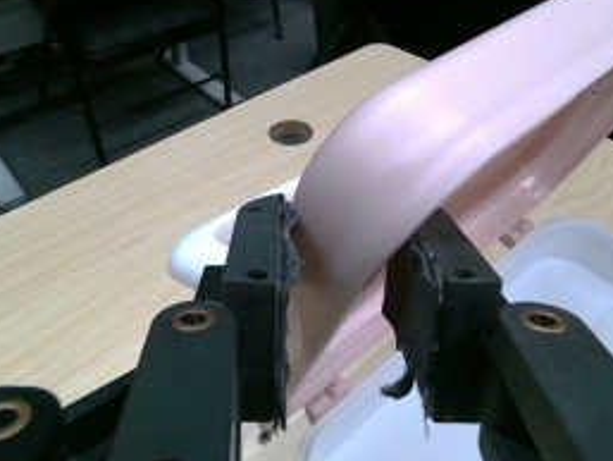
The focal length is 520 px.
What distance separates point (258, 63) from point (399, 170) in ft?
6.501

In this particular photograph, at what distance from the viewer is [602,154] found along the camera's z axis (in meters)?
0.547

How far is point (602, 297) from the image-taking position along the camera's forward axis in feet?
0.943

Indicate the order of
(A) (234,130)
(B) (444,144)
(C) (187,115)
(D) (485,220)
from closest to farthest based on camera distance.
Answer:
(B) (444,144) < (D) (485,220) < (A) (234,130) < (C) (187,115)

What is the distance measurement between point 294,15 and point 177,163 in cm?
195.2

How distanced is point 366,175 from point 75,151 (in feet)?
5.521

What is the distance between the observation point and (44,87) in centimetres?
168.1

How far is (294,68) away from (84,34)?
89.0 cm

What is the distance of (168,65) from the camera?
1.940 meters

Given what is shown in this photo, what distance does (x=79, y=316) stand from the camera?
397mm

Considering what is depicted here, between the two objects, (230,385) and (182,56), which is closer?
(230,385)

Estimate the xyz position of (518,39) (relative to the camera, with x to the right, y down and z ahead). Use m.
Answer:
(0.041, -0.037, 0.100)

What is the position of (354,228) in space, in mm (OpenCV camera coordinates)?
(8, 0, 92)

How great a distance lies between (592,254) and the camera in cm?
29.4

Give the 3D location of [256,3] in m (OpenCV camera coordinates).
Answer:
(-0.232, -1.046, 2.350)

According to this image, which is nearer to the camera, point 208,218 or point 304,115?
point 208,218

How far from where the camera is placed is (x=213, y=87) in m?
1.819

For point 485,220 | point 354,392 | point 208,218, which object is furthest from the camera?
point 208,218

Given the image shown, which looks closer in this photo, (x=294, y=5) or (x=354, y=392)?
(x=354, y=392)

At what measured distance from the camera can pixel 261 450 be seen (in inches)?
12.91

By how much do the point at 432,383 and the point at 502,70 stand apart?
0.184 feet

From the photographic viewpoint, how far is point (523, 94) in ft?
0.297

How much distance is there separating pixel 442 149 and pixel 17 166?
170.7 cm
